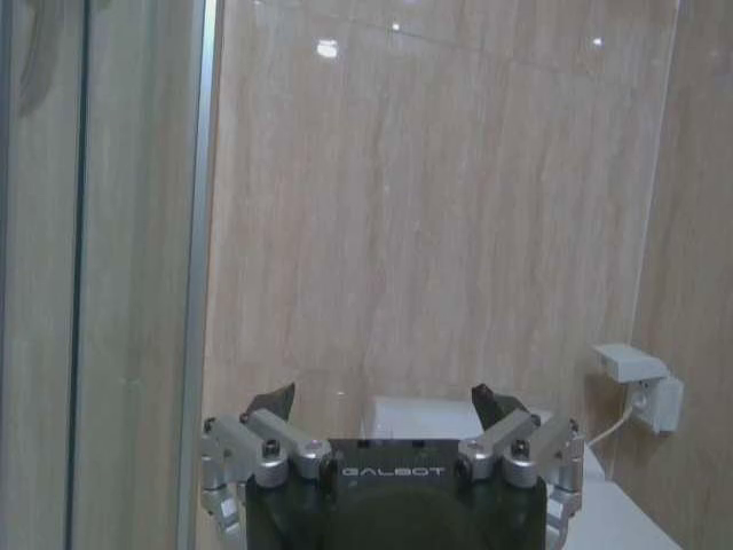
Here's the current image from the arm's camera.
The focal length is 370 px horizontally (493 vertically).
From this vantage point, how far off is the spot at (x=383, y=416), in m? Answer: 0.747 meters from the camera.
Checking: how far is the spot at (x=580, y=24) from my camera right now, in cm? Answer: It's about 90.2 centimeters away.
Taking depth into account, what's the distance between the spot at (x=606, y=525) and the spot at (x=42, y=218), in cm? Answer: Best guess: 112.9 centimeters.
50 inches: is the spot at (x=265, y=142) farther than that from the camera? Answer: no
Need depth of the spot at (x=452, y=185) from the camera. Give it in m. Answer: 0.880 meters.
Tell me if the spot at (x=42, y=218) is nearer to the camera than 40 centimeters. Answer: no
